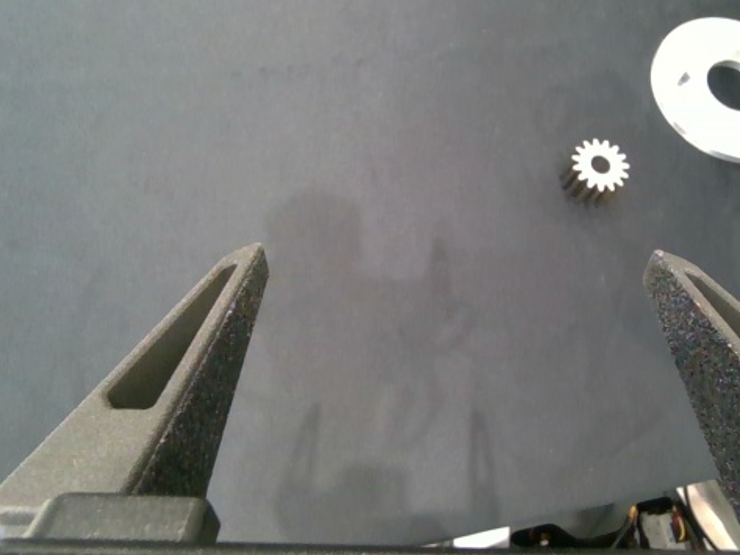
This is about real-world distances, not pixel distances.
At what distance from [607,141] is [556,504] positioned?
0.899 feet

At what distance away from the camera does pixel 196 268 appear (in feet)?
1.152

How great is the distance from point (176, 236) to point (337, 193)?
0.114 m

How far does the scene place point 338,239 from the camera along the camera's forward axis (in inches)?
14.15

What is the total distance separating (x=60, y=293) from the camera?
34.4cm

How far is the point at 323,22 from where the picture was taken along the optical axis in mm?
417

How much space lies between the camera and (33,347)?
0.333m

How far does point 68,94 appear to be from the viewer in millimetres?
389

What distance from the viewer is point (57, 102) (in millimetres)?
387

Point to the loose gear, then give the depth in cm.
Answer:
[599,163], 36.0 cm

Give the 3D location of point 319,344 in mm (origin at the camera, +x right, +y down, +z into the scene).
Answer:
(-32, 44, 337)

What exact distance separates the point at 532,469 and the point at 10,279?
14.08 inches

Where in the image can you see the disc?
(690, 75)

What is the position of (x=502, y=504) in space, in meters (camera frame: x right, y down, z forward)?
(0.083, 0.141, 0.309)

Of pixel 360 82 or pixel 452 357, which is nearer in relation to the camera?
pixel 452 357

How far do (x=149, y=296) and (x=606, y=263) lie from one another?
12.48 inches

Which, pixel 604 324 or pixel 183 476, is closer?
pixel 183 476

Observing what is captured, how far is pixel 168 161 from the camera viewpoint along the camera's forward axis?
0.374 metres

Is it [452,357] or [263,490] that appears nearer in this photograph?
[263,490]
